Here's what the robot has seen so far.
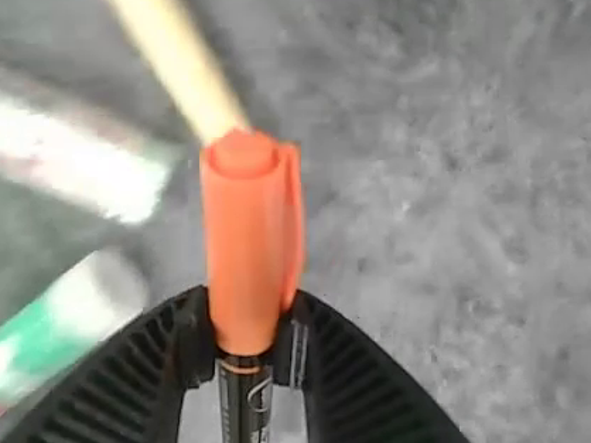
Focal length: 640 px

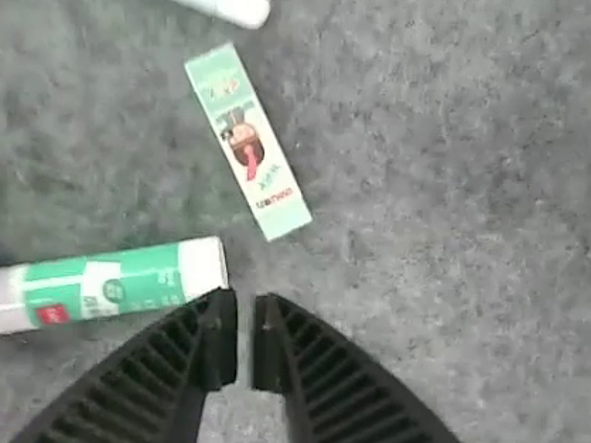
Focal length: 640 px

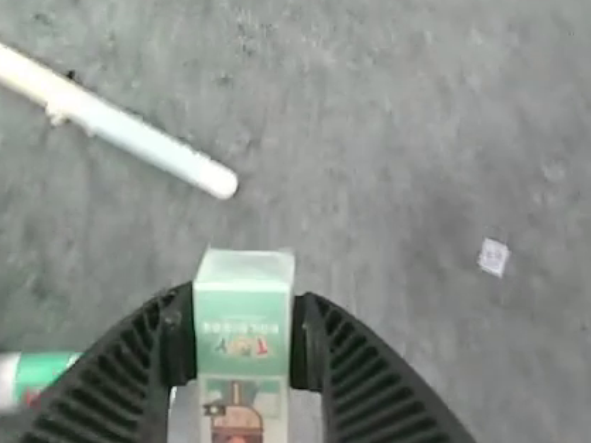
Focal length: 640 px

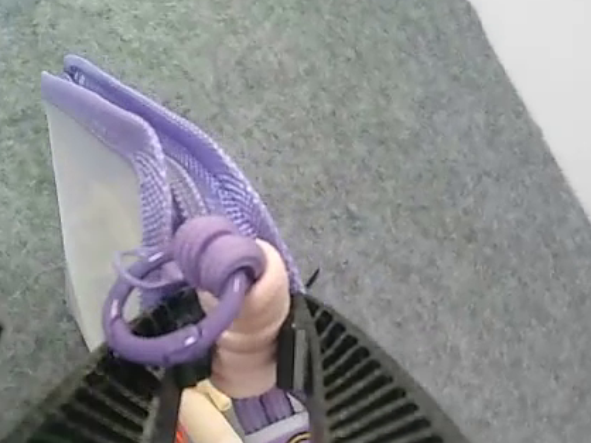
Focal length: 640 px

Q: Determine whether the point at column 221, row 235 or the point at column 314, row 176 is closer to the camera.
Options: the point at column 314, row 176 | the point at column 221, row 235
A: the point at column 221, row 235
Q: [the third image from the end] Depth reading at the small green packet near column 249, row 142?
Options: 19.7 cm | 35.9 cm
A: 19.7 cm
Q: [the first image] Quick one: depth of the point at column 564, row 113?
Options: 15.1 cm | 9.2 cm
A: 15.1 cm
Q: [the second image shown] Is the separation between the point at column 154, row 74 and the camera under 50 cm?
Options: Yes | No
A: Yes
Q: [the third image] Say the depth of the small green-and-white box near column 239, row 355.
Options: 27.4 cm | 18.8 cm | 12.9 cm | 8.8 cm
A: 12.9 cm
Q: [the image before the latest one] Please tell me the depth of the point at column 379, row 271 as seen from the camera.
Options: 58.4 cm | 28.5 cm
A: 28.5 cm
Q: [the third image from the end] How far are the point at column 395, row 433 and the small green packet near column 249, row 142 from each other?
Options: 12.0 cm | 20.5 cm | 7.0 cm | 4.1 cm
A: 12.0 cm
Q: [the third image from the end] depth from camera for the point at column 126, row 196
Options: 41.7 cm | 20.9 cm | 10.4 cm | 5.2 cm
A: 20.9 cm
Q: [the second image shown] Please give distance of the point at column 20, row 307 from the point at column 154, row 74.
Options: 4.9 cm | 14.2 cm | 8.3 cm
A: 8.3 cm
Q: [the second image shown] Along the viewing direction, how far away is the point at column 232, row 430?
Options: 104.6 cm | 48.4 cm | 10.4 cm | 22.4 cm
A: 22.4 cm
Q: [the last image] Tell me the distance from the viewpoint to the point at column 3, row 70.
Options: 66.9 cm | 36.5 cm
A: 36.5 cm
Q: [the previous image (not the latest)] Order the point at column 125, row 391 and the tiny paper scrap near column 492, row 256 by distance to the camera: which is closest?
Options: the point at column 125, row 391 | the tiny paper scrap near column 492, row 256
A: the point at column 125, row 391
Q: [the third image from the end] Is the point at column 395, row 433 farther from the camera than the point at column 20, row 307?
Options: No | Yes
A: No
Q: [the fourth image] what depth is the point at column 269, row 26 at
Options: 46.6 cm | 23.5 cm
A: 46.6 cm
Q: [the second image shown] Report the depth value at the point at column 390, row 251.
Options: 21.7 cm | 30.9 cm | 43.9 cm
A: 21.7 cm
